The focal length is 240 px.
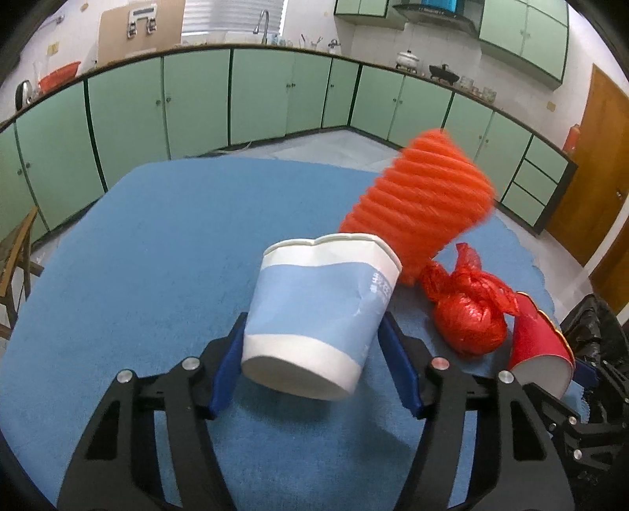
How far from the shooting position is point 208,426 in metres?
0.091

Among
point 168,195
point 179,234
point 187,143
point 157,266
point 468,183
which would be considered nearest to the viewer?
point 468,183

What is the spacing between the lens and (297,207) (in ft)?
0.750

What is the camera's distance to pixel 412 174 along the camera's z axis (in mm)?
125

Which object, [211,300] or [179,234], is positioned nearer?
[211,300]

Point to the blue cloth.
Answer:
[138,256]

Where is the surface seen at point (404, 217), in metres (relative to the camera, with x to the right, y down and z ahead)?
(0.049, -0.022, 0.128)

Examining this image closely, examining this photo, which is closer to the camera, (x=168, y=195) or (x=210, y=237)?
(x=210, y=237)

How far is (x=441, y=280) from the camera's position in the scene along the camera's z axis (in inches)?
6.16

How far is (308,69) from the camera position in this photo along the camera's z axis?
4.757ft

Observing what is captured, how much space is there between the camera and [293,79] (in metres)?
1.434

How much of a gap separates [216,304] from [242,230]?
0.074m

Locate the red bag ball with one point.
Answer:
[470, 318]

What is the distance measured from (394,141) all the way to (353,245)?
2.318 m

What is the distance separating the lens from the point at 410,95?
166.6 cm

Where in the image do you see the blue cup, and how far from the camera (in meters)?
[315, 315], 0.090 meters

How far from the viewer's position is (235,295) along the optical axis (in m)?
0.151

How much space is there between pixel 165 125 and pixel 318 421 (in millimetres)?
1502

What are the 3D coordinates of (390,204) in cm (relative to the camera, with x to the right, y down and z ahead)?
(4.3, -3.1, 13.4)

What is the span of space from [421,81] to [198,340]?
90.78 inches
